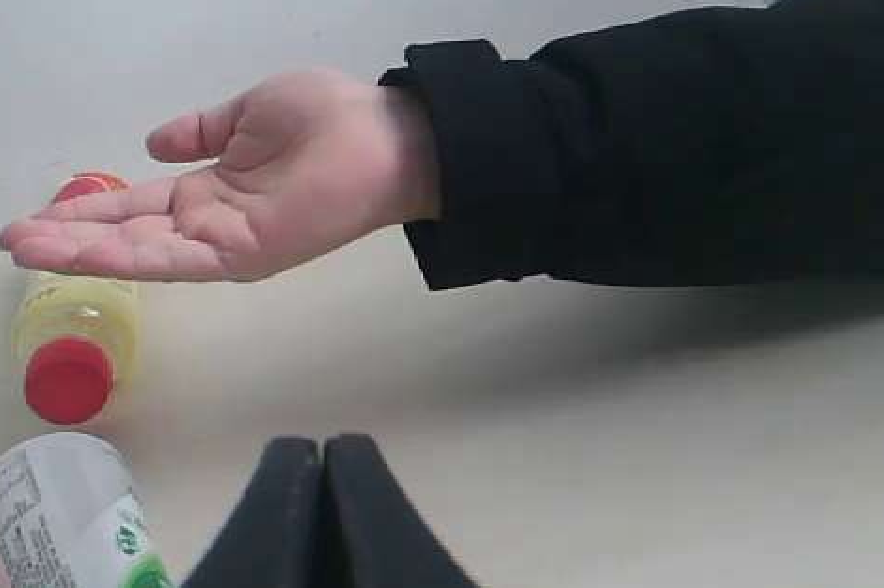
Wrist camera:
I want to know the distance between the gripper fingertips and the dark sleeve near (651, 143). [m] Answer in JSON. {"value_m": 0.239}
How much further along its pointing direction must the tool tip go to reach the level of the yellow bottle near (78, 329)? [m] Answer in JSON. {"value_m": 0.322}
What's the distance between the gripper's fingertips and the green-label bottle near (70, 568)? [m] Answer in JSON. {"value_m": 0.214}
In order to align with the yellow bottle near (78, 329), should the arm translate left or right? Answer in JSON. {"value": "left"}
